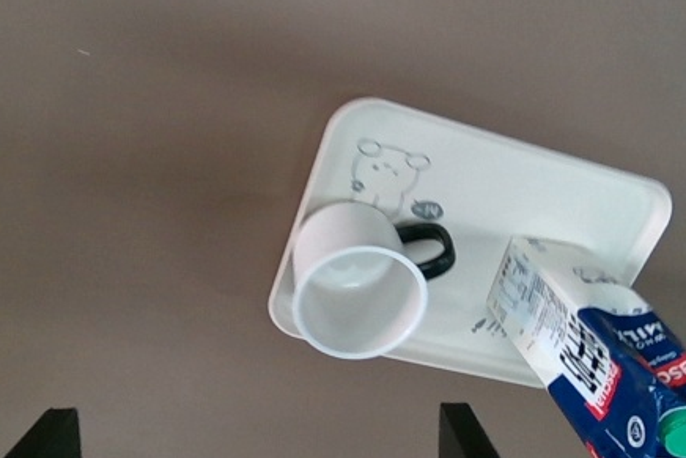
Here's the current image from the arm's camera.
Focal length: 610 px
Question: Planning a pinch grasp: is the cup @ <362, 293> narrower than the 4 centimeters finger gap? Answer yes or no.
Answer: No

Question: Calculate the distance from the tray @ <420, 166> to the cup @ <362, 293>. Roughly is fine.
Answer: 12 centimeters

